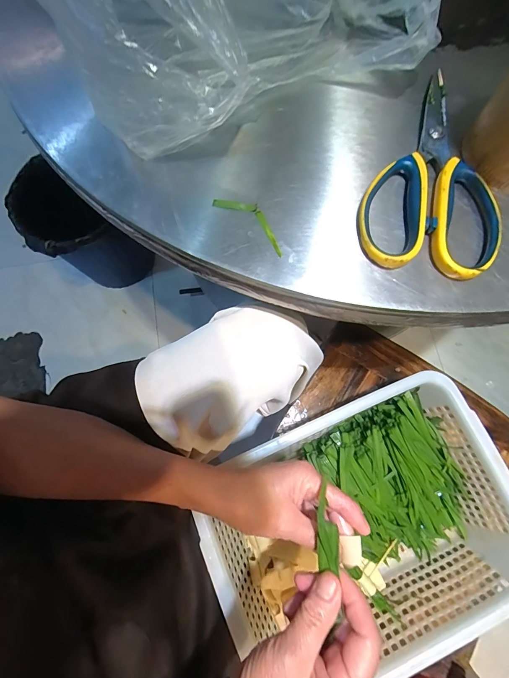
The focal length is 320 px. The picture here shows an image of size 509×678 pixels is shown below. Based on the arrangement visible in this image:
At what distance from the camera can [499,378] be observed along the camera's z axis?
921mm

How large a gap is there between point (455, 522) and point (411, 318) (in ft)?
1.242

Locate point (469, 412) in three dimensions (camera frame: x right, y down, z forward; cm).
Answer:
(26.4, 9.0, 39.7)

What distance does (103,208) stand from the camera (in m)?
0.278

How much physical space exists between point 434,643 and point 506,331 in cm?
87.3

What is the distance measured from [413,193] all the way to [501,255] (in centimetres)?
8.1

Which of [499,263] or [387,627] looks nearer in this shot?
[499,263]

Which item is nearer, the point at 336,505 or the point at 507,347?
the point at 336,505

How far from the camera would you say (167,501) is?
27.9cm

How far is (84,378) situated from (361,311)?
29.0 cm

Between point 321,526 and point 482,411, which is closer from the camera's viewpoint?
point 321,526

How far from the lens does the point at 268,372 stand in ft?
0.951

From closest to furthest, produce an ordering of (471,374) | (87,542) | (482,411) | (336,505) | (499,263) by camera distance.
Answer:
(499,263) → (336,505) → (87,542) → (482,411) → (471,374)

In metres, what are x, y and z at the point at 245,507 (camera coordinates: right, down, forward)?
(-0.007, 0.140, 0.268)

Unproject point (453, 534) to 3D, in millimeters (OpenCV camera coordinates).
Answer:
(278, 274, 453)

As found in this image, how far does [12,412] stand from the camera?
0.283m

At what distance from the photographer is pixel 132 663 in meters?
0.299

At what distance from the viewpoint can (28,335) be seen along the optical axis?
969mm

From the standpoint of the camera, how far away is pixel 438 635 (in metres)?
0.349

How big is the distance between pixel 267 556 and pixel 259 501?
0.208 m

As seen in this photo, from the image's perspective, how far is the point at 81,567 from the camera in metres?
0.295

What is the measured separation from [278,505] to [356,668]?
108 mm

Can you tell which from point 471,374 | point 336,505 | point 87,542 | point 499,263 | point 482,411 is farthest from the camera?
point 471,374
